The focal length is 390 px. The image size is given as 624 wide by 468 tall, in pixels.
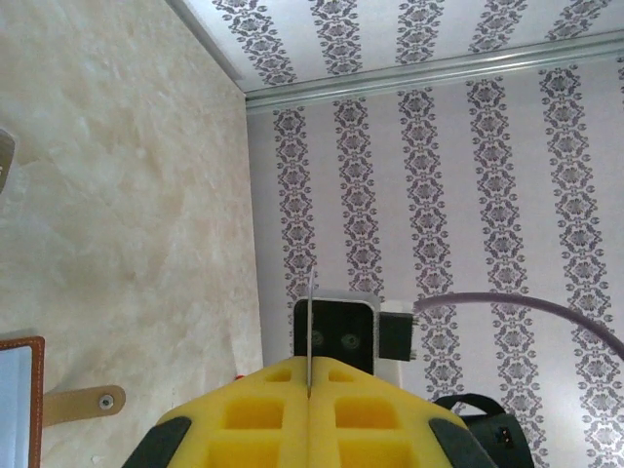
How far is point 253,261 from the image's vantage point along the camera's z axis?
72.6 centimetres

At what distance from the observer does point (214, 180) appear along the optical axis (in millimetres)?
582

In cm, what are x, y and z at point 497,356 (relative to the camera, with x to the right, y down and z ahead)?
(36.2, 22.4, 71.6)

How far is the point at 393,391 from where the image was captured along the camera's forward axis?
73 millimetres

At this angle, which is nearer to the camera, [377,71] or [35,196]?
[35,196]

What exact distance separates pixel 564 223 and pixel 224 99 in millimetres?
658

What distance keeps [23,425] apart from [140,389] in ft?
0.435

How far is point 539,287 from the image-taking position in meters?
0.710

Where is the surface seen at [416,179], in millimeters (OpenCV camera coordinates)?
(223, -115, 769)

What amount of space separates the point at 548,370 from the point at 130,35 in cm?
83.5

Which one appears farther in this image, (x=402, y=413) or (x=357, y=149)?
(x=357, y=149)

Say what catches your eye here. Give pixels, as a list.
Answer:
- credit card (309, 323)

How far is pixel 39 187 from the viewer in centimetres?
27.3

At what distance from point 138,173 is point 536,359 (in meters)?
0.736

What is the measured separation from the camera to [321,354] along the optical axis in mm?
195

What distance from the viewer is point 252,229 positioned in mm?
737

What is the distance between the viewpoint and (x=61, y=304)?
28.4 cm

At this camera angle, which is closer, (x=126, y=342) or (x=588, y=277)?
(x=126, y=342)
